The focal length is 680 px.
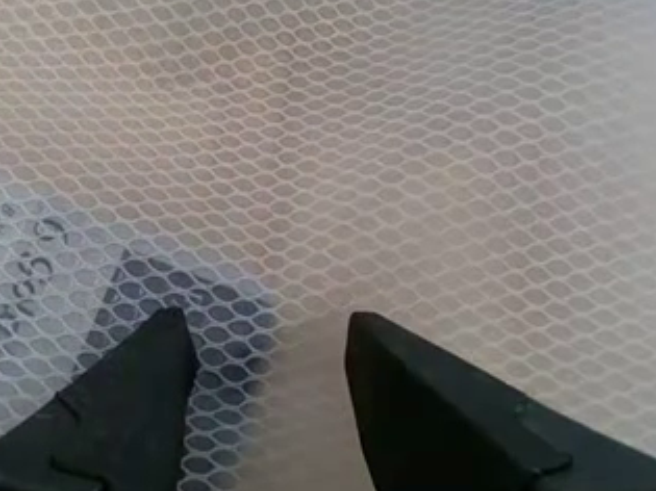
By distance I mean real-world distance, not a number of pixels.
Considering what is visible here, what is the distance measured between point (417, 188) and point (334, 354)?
0.118 feet

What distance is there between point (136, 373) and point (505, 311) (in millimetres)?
75

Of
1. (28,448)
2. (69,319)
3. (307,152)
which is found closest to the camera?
(28,448)

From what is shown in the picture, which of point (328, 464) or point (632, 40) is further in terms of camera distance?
point (632, 40)

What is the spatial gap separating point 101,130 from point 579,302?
0.095m

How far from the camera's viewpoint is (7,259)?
11.1 cm

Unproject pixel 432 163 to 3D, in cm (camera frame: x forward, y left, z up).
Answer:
(13.5, -1.9, 1.6)

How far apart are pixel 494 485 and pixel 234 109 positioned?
3.50 inches

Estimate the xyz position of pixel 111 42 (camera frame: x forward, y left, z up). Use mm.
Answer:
(128, 43, 41)

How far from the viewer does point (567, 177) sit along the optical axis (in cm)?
13.9

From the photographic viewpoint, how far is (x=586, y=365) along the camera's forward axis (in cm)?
13.0

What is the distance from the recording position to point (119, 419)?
2.60 inches

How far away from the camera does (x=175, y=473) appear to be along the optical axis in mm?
92

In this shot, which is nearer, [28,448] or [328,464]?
[28,448]

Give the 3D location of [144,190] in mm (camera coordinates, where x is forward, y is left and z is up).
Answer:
(123, 34, 10)

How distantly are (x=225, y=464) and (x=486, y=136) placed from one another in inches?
3.14

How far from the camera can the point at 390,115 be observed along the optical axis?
138mm

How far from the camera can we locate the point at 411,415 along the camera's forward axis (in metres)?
0.085

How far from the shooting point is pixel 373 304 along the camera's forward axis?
0.413ft

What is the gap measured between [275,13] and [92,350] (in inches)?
3.04

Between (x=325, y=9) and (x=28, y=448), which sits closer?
(x=28, y=448)

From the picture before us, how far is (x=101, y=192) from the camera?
0.120m

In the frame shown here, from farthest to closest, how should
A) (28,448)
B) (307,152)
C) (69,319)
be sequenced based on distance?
(307,152) → (69,319) → (28,448)
